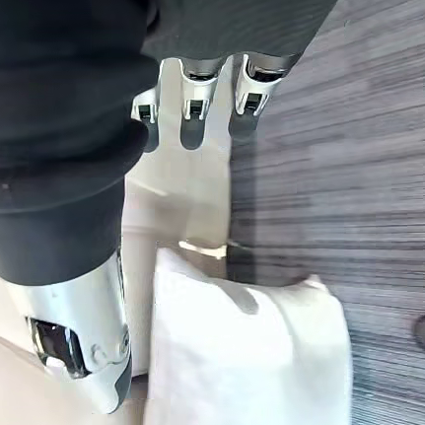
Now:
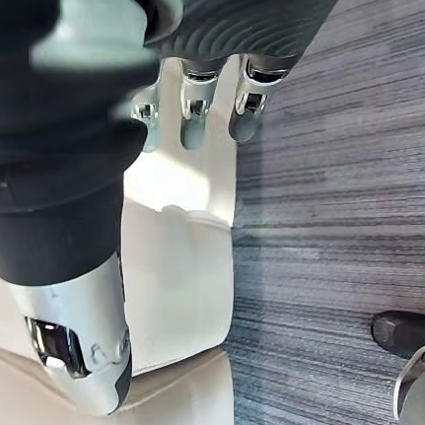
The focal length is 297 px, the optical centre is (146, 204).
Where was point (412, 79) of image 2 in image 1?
[387, 114]
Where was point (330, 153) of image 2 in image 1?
[315, 181]
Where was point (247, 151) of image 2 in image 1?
[242, 178]
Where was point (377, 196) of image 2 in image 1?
[356, 222]
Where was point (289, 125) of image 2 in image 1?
[278, 155]
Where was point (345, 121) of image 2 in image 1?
[328, 153]
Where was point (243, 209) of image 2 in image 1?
[238, 231]
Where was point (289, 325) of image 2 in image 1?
hidden
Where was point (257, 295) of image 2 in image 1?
hidden
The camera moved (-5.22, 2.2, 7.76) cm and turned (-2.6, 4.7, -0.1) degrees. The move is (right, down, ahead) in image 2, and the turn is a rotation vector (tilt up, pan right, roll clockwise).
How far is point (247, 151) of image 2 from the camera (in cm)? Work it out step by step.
Match in image 1: (242, 178)
Lens distortion: small
With the camera's turn undone = (242, 178) rotated by (2.6, -4.7, 0.1) degrees = (216, 165)
Disparity in x = 216 - 247 = -31 px
Pixels from centre = 216 - 146 = 70 px
Depth = (focal length * move right - pixels from centre * move ahead) / disparity = (297 * (-5.22) - 70 * 7.76) / (-31) = (-1550.34 - 543.2) / (-31) = -2093.54 / (-31) = 67.5 cm
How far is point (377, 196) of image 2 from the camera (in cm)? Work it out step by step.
Match in image 1: (356, 222)
Lens distortion: small
With the camera's turn undone = (356, 222) rotated by (2.6, -4.7, 0.1) degrees = (321, 208)
Disparity in x = 321 - 377 = -56 px
Pixels from centre = 321 - 146 = 175 px
Depth = (focal length * move right - pixels from centre * move ahead) / disparity = (297 * (-5.22) - 175 * 7.76) / (-56) = (-1550.34 - 1358) / (-56) = -2908.34 / (-56) = 51.9 cm
